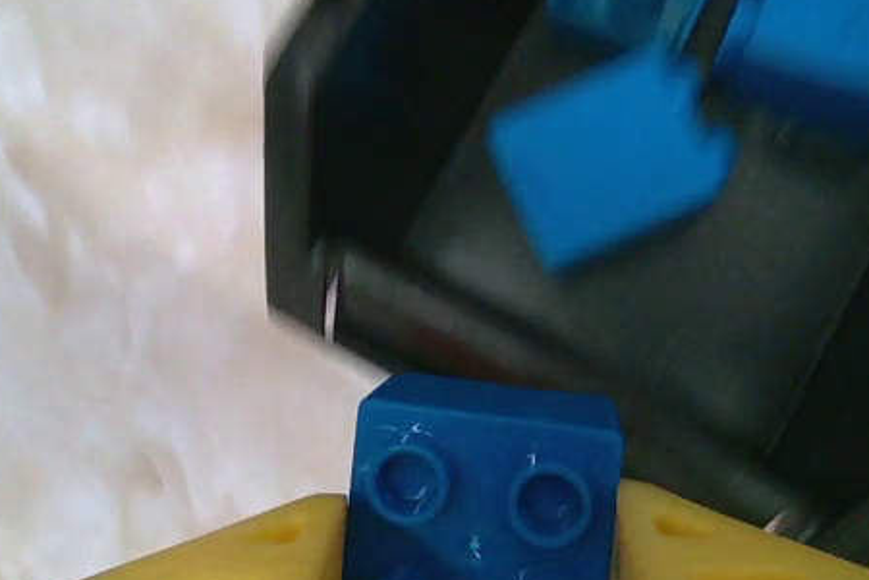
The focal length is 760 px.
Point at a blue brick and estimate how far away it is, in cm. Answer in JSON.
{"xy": [609, 157], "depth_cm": 15.2}
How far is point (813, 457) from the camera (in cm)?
14.1
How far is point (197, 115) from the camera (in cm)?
20.6
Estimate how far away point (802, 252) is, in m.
0.17
